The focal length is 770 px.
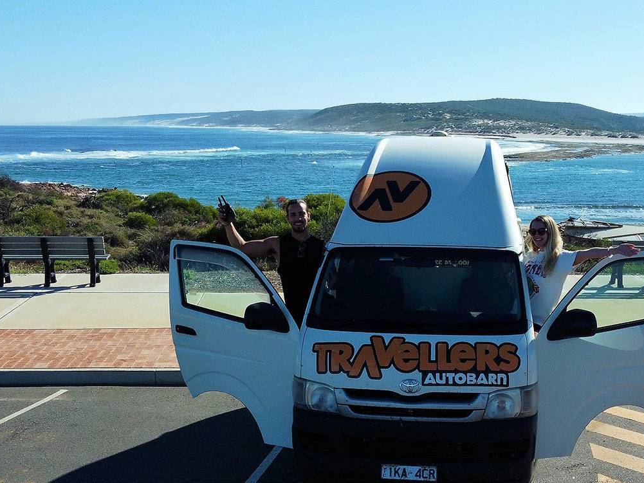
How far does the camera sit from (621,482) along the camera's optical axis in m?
5.31

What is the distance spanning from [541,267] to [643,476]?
176 centimetres

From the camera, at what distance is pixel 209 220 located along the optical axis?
28.6m

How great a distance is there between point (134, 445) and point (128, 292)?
5.92 metres

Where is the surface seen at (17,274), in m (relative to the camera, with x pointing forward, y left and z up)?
(13.95, 5.23, -0.57)

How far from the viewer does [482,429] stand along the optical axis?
4.35 meters

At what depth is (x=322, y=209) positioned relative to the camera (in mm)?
19808

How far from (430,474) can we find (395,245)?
1.53m

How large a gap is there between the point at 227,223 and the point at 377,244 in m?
1.99

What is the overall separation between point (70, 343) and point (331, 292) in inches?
196

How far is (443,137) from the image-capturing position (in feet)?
22.9

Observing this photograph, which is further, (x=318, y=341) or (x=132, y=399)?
(x=132, y=399)

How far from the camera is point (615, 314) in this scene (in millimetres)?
5037

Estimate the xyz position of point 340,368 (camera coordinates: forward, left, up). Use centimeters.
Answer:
(448, -11, -74)

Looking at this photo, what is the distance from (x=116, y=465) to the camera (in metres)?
5.92

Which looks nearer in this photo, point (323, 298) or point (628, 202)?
point (323, 298)

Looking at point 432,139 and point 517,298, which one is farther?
point 432,139

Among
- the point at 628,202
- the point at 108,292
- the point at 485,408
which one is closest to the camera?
the point at 485,408

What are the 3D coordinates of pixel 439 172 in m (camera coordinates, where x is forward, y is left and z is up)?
(5.56, -0.86, 0.51)

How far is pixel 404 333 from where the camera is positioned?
14.9 feet

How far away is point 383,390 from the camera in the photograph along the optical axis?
440 centimetres

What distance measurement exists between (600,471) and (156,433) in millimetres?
3579

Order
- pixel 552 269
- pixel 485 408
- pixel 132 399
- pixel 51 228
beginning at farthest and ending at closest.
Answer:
pixel 51 228, pixel 132 399, pixel 552 269, pixel 485 408
